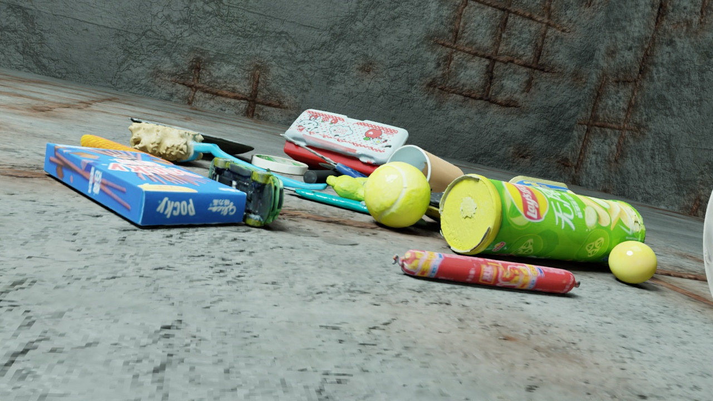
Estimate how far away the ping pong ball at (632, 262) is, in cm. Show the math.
Endpoints: (608, 262), (657, 262)
True size ~ 4.6 cm
Apparent size = 657 - 608 = 49 px
Focal length ~ 510 px
Distance from the camera = focal length * true size / apparent size = 510 * 4.6 / 49 = 47.9 cm
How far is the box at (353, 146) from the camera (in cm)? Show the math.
Endpoints: (284, 131), (391, 154)
True size ~ 17.7 cm
Apparent size = sqrt((391 - 284)**2 + (154 - 131)**2) = 109 px
Distance from the camera = focal length * true size / apparent size = 510 * 17.7 / 109 = 82.8 cm
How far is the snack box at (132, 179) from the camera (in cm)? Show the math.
Endpoints: (47, 143), (242, 221)
True size ~ 16.4 cm
Apparent size = sqrt((242 - 47)**2 + (221 - 143)**2) = 210 px
Distance from the camera = focal length * true size / apparent size = 510 * 16.4 / 210 = 39.8 cm
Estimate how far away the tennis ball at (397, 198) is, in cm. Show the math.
Endpoints: (364, 194), (430, 194)
True size ~ 6.5 cm
Apparent size = 430 - 364 = 66 px
Distance from the camera = focal length * true size / apparent size = 510 * 6.5 / 66 = 50.2 cm
